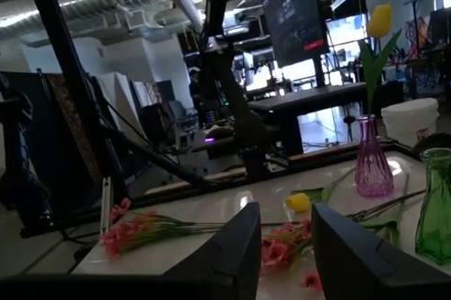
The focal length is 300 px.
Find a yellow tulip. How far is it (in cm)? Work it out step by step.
Position in the image: (299, 200)
Edge pixels: (286, 205), (308, 201)
Size in pixels = √((308 − 286)² + (205 − 201)²) = 22 px
Physical size ≈ 4.2 cm
Distance = focal length × physical size / size in pixels = 300 × 4.2 / 22 = 57.3 cm
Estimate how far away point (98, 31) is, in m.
4.798
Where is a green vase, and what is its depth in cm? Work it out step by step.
Position in the image: (444, 241)
Edge pixels: (444, 149), (444, 264)
Size in pixels = 264 − 149 = 115 px
Physical size ≈ 13.4 cm
Distance = focal length × physical size / size in pixels = 300 × 13.4 / 115 = 35.0 cm
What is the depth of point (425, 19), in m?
4.364
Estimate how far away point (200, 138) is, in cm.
131.2
